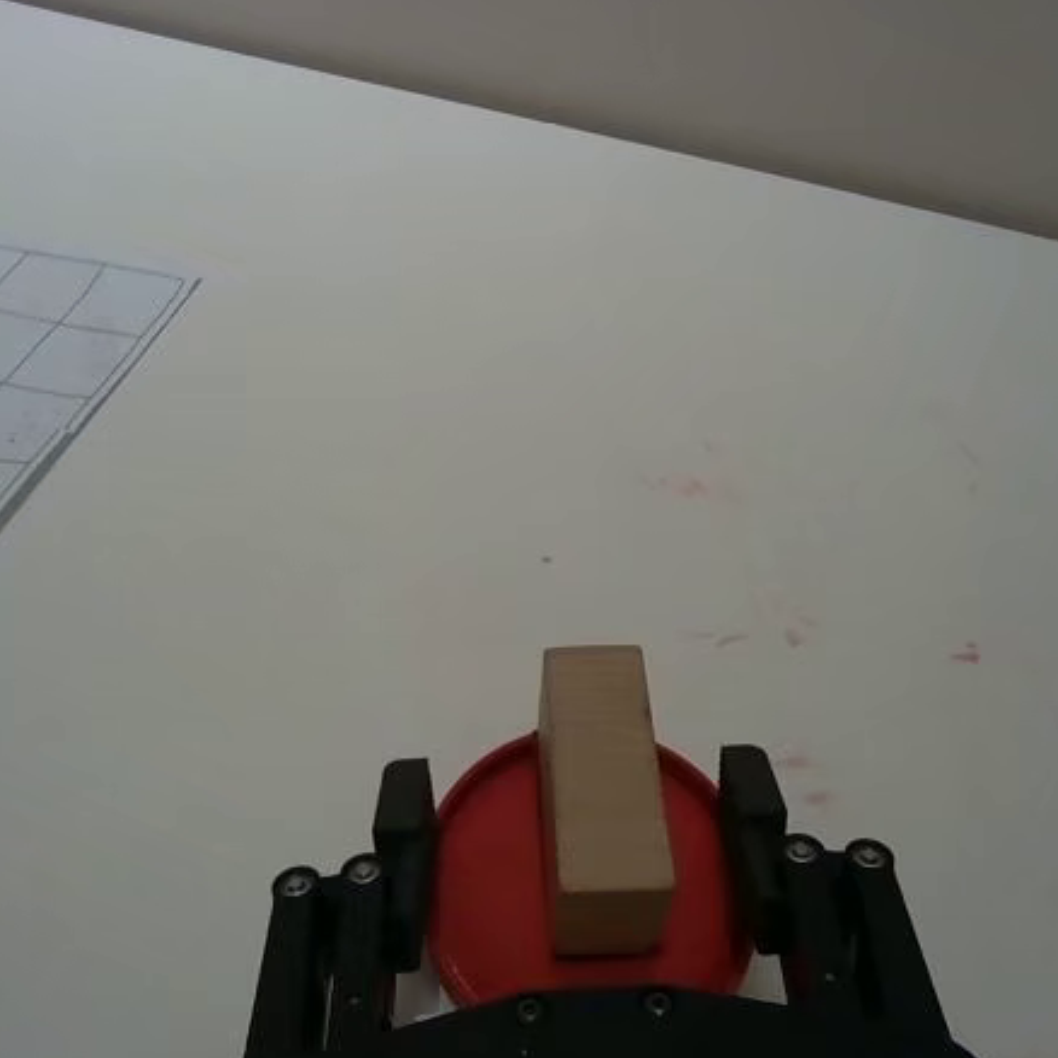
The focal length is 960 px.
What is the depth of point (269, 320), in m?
0.299
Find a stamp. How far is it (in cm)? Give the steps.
Position in the image: (602, 803)
Edges: (592, 645), (617, 955)
Size in pixels = sqrt((617 - 592)^2 + (955 - 645)^2) = 311 px
Actual size: about 5.2 cm
Distance = focal length * actual size / size in pixels = 960 * 5.2 / 311 = 16.1 cm
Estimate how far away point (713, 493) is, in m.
0.269
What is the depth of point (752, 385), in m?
0.302
